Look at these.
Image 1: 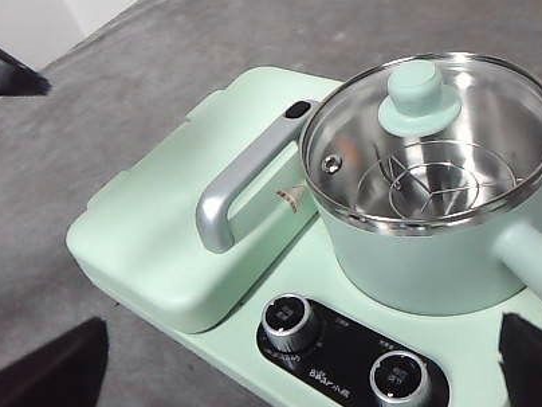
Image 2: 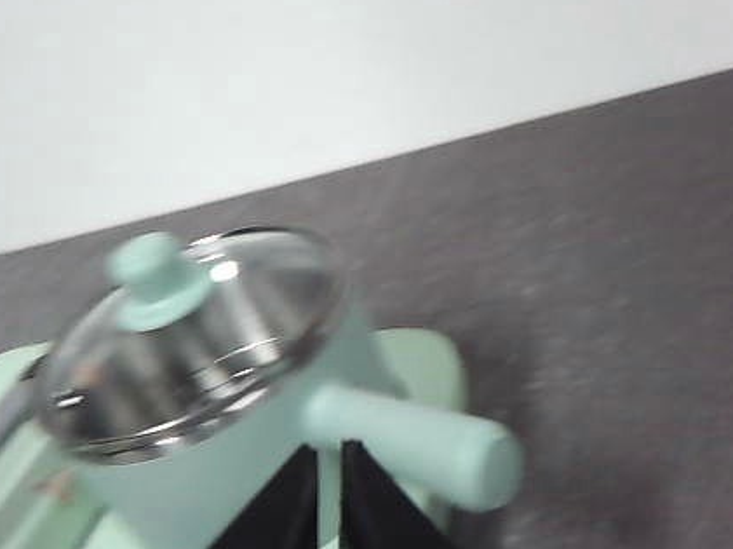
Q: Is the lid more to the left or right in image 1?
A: right
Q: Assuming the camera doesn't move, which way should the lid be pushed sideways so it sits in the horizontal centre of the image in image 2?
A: right
